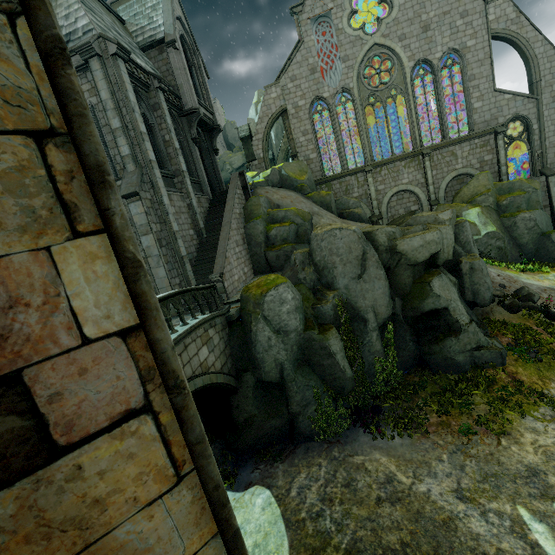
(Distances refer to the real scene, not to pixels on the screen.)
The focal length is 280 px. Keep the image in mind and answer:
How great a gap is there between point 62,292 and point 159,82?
18.5m

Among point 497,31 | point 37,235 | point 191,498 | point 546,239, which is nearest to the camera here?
point 37,235

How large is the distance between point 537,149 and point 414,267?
2046 centimetres

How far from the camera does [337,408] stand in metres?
12.1

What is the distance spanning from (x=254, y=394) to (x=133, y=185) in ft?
34.4

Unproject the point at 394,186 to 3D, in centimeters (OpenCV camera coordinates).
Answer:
(1070, -839, 2545)

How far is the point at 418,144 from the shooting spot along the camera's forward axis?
24547mm

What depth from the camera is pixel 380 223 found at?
84.8ft

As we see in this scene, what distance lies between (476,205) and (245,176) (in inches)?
721

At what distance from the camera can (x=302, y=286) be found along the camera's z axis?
43.6 ft

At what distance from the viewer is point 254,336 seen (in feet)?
35.6

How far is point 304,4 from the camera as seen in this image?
23625mm

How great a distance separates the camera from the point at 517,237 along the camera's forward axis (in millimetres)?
21047

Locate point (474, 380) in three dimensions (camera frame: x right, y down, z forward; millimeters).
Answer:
(8531, 4444, 12000)

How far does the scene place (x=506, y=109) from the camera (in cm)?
2298

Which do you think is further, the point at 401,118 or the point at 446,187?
the point at 401,118

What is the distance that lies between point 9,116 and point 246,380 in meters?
11.0

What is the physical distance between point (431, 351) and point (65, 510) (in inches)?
586

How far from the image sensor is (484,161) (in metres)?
23.9

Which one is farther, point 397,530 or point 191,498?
point 397,530

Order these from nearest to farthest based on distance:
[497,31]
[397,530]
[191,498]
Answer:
[191,498], [397,530], [497,31]

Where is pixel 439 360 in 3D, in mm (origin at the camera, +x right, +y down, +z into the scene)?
(7595, 3889, 13031)

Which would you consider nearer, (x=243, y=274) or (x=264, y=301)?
(x=264, y=301)
